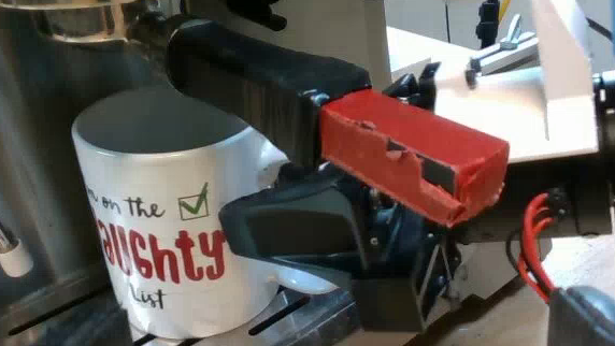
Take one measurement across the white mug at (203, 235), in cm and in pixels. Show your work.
Physical span ≈ 12.1 cm
Opposite edges: (147, 88), (238, 325)
Apparent span = √((238 - 147)² + (325 - 88)²) = 254 px
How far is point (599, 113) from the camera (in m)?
0.225
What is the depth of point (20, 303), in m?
0.328
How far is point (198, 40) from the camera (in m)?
0.218
